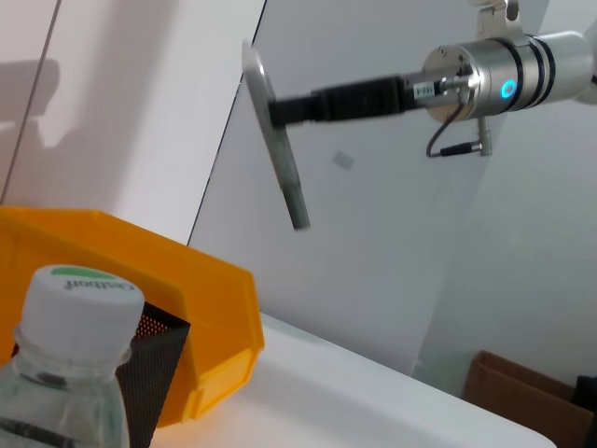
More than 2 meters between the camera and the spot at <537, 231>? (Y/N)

Y

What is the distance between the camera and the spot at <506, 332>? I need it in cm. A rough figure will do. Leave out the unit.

267

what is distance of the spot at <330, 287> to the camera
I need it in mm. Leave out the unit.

872

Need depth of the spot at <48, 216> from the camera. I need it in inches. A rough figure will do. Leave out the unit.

20

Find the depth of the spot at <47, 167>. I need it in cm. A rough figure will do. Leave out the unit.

57

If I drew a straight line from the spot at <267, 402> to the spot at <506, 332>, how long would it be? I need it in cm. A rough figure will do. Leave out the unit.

237

